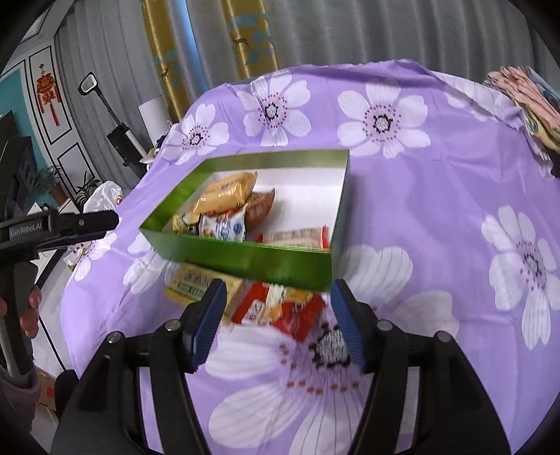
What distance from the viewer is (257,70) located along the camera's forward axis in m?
0.811

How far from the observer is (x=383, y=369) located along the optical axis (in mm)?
51

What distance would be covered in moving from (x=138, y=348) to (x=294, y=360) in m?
0.146

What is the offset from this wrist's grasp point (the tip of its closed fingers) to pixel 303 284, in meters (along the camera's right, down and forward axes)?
(0.022, 0.020, 0.082)

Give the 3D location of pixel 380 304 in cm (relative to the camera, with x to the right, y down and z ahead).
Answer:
(10.0, 7.6, 19.0)

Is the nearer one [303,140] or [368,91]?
[368,91]

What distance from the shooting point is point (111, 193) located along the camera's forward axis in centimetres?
68.4

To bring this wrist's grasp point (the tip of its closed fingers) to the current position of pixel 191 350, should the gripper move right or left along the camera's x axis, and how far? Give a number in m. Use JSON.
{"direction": "left", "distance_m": 0.034}

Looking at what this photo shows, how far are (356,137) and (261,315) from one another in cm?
45.8

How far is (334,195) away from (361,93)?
0.319 metres

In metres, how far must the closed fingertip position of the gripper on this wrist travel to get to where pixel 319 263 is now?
0.059

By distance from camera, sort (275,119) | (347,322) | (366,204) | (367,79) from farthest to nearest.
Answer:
(275,119) > (367,79) > (366,204) > (347,322)

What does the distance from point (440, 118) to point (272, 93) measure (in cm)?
44.0

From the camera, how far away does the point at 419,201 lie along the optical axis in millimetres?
277

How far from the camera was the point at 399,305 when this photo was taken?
7.20 inches

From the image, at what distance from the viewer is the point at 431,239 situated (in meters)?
0.226

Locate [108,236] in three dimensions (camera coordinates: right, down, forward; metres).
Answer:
(-0.406, 0.018, 0.383)

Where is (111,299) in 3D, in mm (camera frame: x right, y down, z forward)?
(-276, 114, 254)

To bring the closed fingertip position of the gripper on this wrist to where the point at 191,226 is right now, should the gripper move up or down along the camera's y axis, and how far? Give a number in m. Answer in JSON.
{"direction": "up", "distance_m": 0.039}

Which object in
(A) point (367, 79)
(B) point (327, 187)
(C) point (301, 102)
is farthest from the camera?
(C) point (301, 102)

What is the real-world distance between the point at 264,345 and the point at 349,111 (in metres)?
0.522

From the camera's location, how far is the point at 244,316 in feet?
0.627

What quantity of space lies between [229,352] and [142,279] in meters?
0.199

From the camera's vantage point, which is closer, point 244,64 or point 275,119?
point 275,119

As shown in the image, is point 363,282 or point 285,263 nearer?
point 285,263

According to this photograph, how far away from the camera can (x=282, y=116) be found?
1.740 feet

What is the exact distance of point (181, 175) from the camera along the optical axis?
1.671 feet
